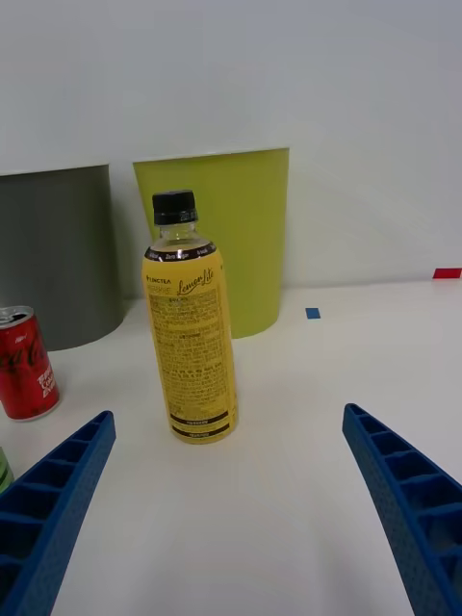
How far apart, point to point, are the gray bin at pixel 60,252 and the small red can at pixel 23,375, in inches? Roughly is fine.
about 7 in
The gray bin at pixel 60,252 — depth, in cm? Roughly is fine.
about 46 cm
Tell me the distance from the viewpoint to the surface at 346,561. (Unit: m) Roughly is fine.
about 0.23 m
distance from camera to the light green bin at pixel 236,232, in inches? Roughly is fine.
about 17 in
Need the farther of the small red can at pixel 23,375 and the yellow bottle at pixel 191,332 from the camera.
the small red can
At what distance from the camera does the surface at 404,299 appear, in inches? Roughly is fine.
about 23 in
